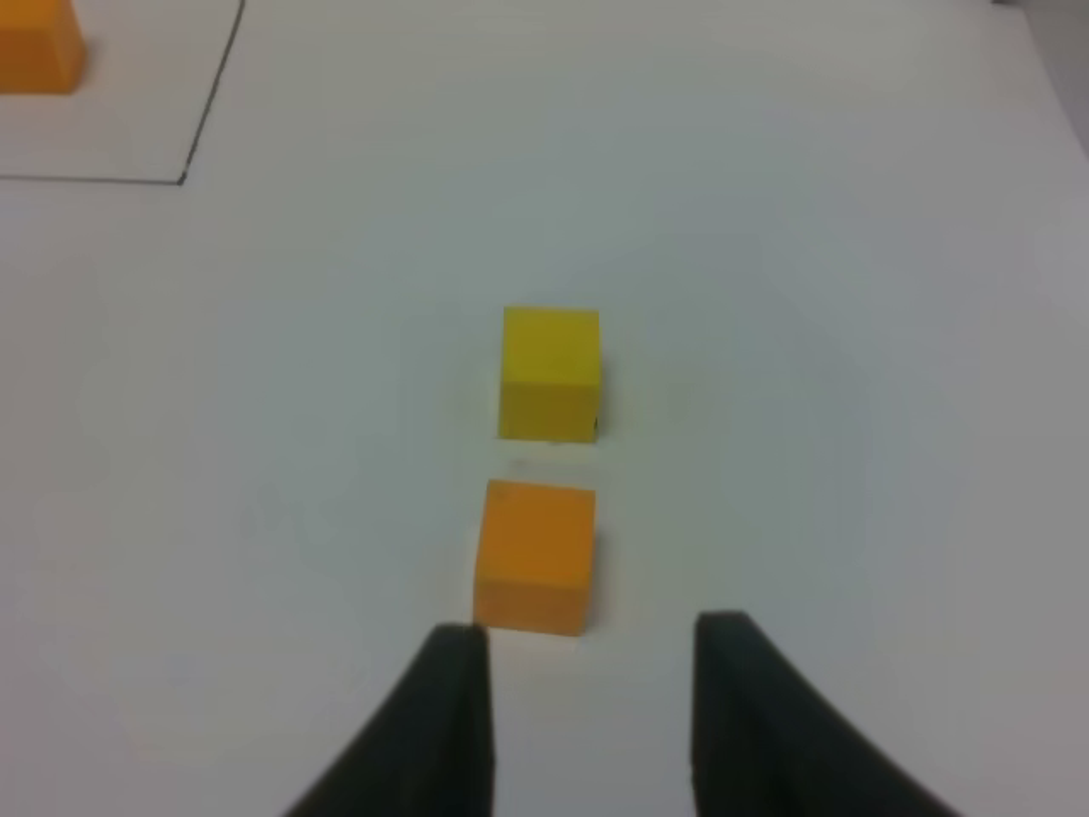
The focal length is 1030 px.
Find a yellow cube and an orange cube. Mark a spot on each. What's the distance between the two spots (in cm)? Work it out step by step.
Yellow cube: at (550, 375), depth ≈ 41.4 cm
Orange cube: at (535, 557), depth ≈ 36.3 cm
Offset in the image plane ≈ 6.6 cm
Depth offset = 41.4 − 36.3 = 5.1 cm
Total distance = √(offset in the image plane² + depth offset²) = √(6.6² + 5.1²) = 8.3 cm
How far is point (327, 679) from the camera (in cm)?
37.2
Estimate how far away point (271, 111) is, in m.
0.571
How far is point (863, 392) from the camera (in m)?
0.473
